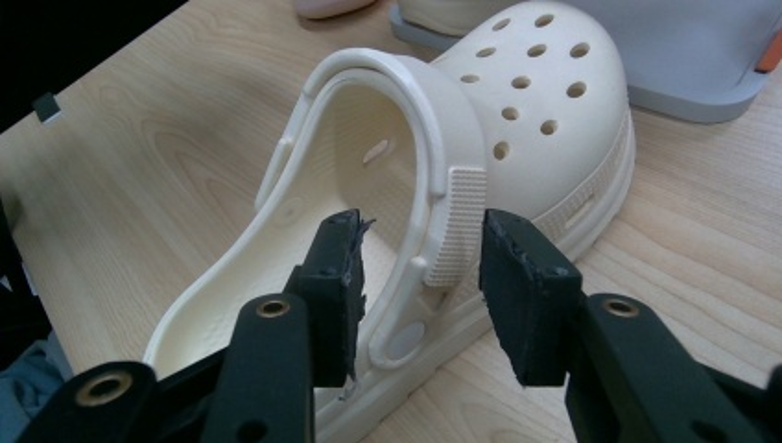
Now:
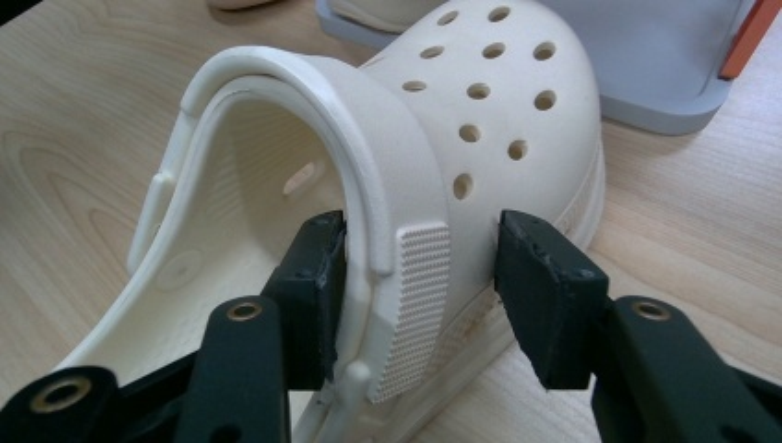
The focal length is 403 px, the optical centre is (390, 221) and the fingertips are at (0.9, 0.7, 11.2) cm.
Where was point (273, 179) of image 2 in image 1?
[358, 149]
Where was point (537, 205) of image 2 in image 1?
[561, 171]
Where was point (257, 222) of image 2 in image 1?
[343, 182]
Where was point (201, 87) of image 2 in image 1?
[319, 76]
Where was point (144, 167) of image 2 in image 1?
[247, 146]
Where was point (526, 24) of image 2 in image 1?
[566, 29]
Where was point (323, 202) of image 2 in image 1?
[392, 171]
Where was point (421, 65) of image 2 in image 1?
[476, 62]
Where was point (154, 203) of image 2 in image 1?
[278, 158]
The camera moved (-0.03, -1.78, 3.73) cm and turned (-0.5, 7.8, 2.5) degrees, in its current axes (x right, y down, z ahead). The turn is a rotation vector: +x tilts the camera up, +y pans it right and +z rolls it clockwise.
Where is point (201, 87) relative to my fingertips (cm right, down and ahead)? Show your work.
Match in image 1: (319, 76)
Lens distortion: small
With the camera's turn undone = (319, 76) rotated by (0.5, -7.8, -2.5) degrees = (254, 71)
Shift in x = 254 - 201 = 53 px
Pixels from centre = 254 - 390 = -136 px
Depth = (focal length * move right - pixels from centre * move ahead) / shift = (403 * (-0.03) - (-136) * 3.73) / 53 = (-12.09 - (-507.28)) / 53 = 495.19 / 53 = 9.3 cm
Right of the camera = (x - centre x) * depth / focal length = (201 - 390) * 9.3 / 403 = -4.4 cm
Down from the camera = (y - centre y) * depth / focal length = (87 - 221) * 9.3 / 403 = -3.1 cm
From the fingertips = (right, down, depth) - fingertips = (-4.4, -3.1, 9.3) - (0.9, 0.7, 11.2) = (-5.3, -3.8, -1.9) cm
If I closed now, would that point be between the fingertips? no
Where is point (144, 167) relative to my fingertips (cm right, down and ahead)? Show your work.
Match in image 1: (247, 146)
Lens distortion: small
With the camera's turn undone = (247, 146) rotated by (0.5, -7.8, -2.5) degrees = (178, 146)
Shift in x = 178 - 144 = 34 px
Pixels from centre = 178 - 390 = -212 px
Depth = (focal length * move right - pixels from centre * move ahead) / shift = (403 * (-0.03) - (-212) * 3.73) / 34 = (-12.09 - (-790.76)) / 34 = 778.67 / 34 = 22.9 cm
Right of the camera = (x - centre x) * depth / focal length = (144 - 390) * 22.9 / 403 = -14.0 cm
Down from the camera = (y - centre y) * depth / focal length = (167 - 221) * 22.9 / 403 = -3.1 cm
From the fingertips = (right, down, depth) - fingertips = (-14.0, -3.1, 22.9) - (0.9, 0.7, 11.2) = (-14.9, -3.8, 11.7) cm
If I closed now, would that point be between the fingertips? no
